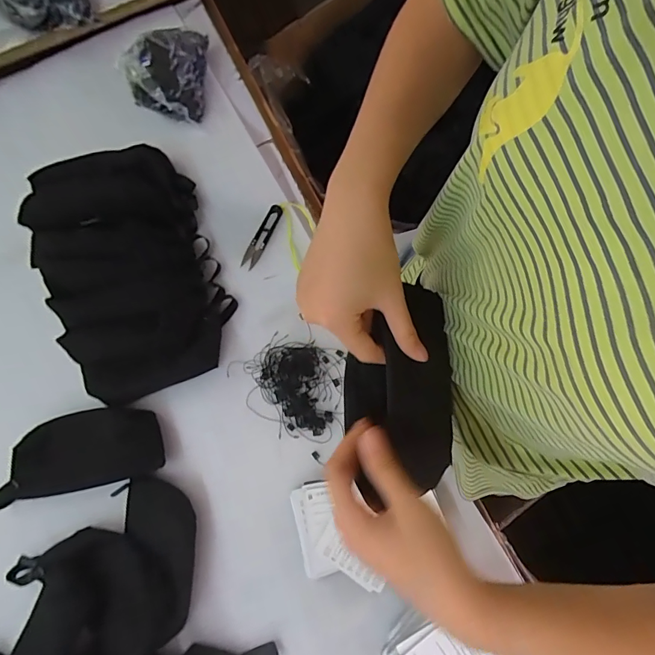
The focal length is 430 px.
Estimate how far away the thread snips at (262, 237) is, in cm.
62.0
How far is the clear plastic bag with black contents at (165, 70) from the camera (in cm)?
65.9
